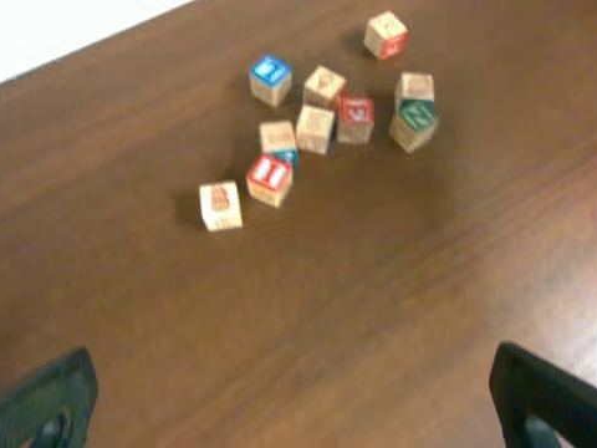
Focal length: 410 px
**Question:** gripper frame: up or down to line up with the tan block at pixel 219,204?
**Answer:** The gripper should go down.

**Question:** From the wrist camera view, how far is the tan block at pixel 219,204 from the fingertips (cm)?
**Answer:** 25.5 centimeters from the fingertips.

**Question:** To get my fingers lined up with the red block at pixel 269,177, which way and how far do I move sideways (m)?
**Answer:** Probably 0.023 meters to the left.

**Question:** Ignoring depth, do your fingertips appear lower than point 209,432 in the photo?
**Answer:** No.

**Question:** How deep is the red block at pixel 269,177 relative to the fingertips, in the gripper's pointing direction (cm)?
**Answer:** Still 26.0 centimeters.

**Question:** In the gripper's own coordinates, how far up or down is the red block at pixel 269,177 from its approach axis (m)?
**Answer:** Move the gripper 0.044 meters down.

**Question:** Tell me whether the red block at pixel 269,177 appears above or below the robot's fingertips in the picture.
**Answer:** The red block at pixel 269,177 appears above the robot's fingertips in the picture.

